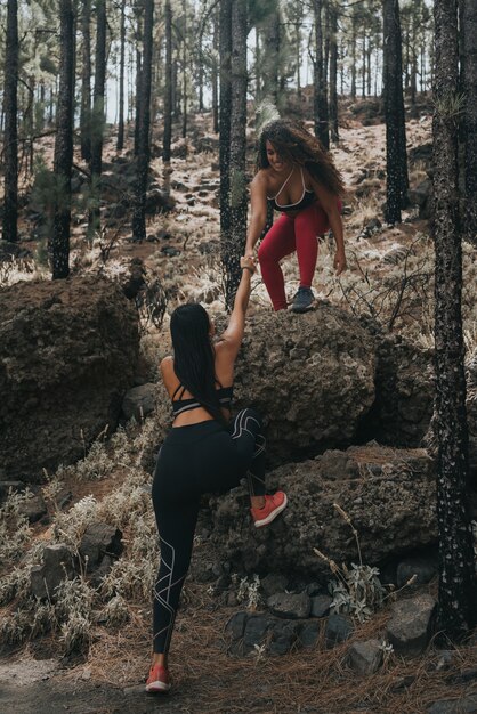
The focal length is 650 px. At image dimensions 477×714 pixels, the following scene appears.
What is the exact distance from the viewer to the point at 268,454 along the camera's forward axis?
5.17 metres

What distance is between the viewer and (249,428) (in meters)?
3.94

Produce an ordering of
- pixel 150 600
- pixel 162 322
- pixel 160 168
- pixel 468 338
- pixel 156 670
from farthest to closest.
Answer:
pixel 160 168 > pixel 162 322 > pixel 468 338 > pixel 150 600 > pixel 156 670

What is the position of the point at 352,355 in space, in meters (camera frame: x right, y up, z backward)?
(0.89, 0.01, -5.12)

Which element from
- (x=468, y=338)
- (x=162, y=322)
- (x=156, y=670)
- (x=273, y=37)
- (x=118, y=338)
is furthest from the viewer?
(x=273, y=37)

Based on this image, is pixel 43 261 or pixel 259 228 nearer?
pixel 259 228

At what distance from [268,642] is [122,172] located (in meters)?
25.6

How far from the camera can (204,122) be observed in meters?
44.5

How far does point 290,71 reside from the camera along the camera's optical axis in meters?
17.9

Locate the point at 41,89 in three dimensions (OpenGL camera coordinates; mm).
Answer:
(-14340, 19494, -47688)

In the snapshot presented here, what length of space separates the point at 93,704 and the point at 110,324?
4.83 m

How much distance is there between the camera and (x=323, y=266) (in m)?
11.0

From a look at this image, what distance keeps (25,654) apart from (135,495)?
169 cm

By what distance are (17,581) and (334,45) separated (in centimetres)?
2818

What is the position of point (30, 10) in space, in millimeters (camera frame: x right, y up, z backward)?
(-8585, 14277, -26984)

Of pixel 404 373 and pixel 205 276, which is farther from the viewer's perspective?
pixel 205 276

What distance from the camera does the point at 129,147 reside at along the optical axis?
3509 centimetres

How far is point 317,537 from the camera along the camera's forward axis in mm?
4320

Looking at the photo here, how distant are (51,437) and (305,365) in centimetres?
355

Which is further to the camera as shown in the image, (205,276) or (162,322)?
(205,276)

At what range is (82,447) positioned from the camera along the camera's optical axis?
23.9ft

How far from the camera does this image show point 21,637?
4.56 meters

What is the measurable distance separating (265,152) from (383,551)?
3.05 metres
